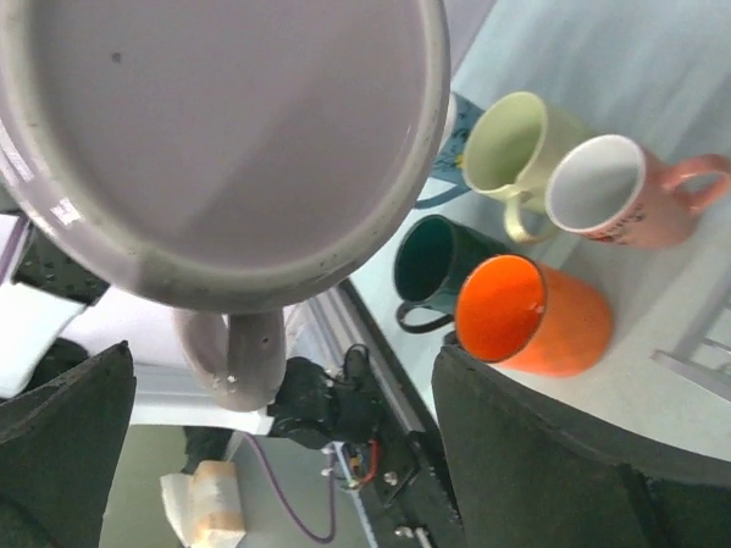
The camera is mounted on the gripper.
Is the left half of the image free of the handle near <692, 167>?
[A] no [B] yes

[B]

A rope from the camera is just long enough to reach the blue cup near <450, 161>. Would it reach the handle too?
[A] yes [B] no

[A]

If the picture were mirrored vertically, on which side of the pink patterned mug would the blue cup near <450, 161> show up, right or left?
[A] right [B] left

[B]

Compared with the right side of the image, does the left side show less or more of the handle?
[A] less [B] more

[A]

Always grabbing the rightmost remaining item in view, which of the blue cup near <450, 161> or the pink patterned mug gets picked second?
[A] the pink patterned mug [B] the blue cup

[B]

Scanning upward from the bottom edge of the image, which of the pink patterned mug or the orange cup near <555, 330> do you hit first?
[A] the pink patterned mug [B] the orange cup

[B]

